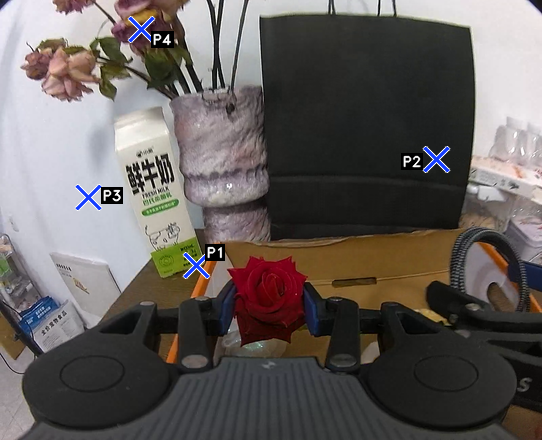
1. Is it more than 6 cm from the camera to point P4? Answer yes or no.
Yes.
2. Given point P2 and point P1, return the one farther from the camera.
Point P1.
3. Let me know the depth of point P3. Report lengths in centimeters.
53.8 cm.
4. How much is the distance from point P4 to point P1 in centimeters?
31.4 cm.
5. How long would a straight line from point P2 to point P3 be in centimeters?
73.2 cm.
